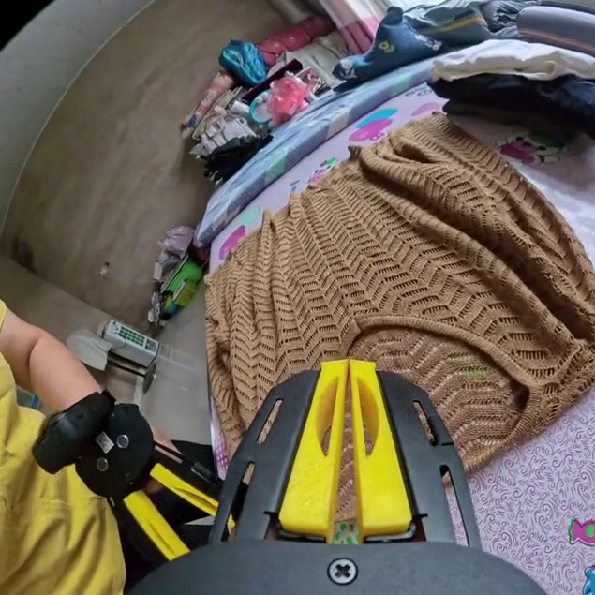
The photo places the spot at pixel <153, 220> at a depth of 11 ft.
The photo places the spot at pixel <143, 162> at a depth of 9 ft.
